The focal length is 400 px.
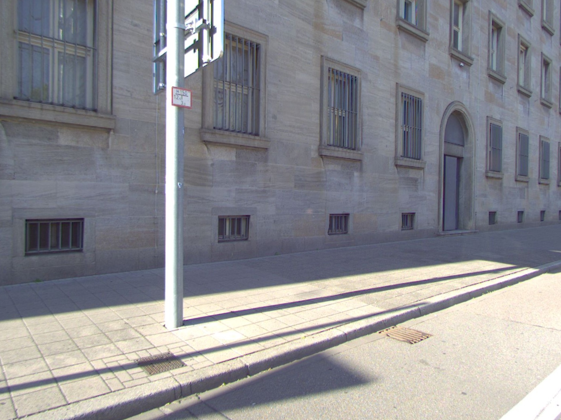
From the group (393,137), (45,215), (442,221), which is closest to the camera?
(45,215)

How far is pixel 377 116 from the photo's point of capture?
11508 millimetres

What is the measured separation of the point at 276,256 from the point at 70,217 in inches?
160

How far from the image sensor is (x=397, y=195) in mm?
12262

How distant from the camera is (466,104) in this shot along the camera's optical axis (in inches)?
588

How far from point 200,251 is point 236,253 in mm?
875

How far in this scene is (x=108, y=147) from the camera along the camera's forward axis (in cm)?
657

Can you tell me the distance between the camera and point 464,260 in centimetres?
922

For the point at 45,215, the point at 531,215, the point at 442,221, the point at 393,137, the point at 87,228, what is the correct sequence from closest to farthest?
the point at 45,215 < the point at 87,228 < the point at 393,137 < the point at 442,221 < the point at 531,215

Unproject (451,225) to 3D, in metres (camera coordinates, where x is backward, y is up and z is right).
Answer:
(-15.12, -0.54, 6.43)

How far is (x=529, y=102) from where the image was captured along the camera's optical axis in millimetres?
19369

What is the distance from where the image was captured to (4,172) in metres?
5.62

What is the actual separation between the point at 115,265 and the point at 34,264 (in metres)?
1.19

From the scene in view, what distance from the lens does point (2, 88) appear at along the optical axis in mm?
5548

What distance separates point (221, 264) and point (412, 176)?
25.3 ft

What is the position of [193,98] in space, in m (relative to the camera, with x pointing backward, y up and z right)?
(-4.39, 1.19, -0.96)

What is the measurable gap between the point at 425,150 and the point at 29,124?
11.2 meters

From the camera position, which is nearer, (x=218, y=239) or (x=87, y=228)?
(x=87, y=228)

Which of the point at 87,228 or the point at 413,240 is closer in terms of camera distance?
the point at 87,228

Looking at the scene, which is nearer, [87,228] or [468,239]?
[87,228]

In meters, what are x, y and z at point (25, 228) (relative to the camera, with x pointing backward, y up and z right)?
(-5.83, -0.26, -3.77)

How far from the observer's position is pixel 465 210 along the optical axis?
15.9 meters

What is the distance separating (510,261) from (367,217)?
140 inches
